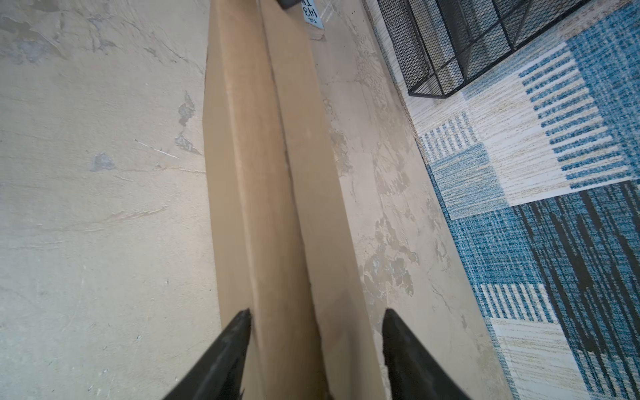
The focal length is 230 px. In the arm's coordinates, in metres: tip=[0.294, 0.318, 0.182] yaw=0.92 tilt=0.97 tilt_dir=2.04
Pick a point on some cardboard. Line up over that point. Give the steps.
Cardboard: at (283, 246)
Going straight down, the gripper lands at: (314, 325)
Error right in the image ~ -0.017 m
Error up in the image ~ 0.029 m
Image right, in the arm's axes = (cos(yaw), sin(yaw)) = (cos(0.92), sin(0.92)) = (0.606, 0.796)
Image up, in the arm's axes = (-sin(yaw), cos(yaw)) = (-0.796, 0.606)
Move = error right * image right + error up * image up = -0.017 * (0.606, 0.796) + 0.029 * (-0.796, 0.606) = (-0.033, 0.004) m
Target = tip + move = (0.294, 0.318) + (-0.033, 0.004) = (0.261, 0.322) m
Length of the move = sqrt((-0.033)**2 + 0.004**2) = 0.033 m
Lined up before the move (within 0.02 m)? 0.033 >= 0.02, so no
